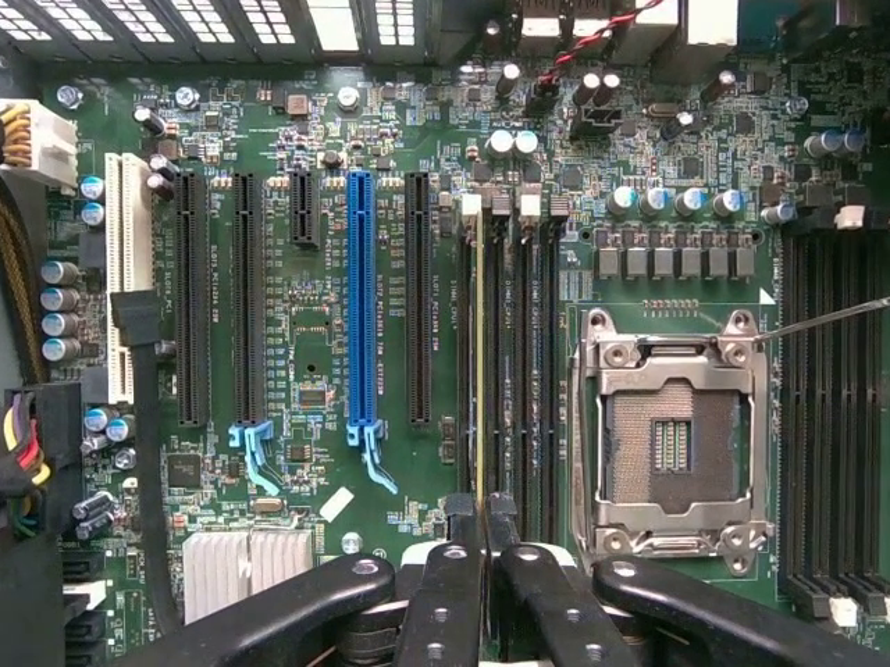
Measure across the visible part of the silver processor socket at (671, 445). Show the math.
Real size ≈ 8.3 cm
Endpoints: (671, 336), (671, 557)
Size in the image = 557 − 336 = 221 px
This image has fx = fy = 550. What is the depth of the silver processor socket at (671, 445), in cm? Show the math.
Distance = focal length × real size / size in the image = 550 × 8.3 / 221 = 20.7 cm
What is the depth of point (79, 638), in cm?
19.5
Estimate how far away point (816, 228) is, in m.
0.19
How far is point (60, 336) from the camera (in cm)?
19.4
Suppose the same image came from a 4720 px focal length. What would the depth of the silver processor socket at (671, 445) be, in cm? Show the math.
Distance = focal length × real size / size in the image = 4720 × 8.3 / 221 = 177.3 cm
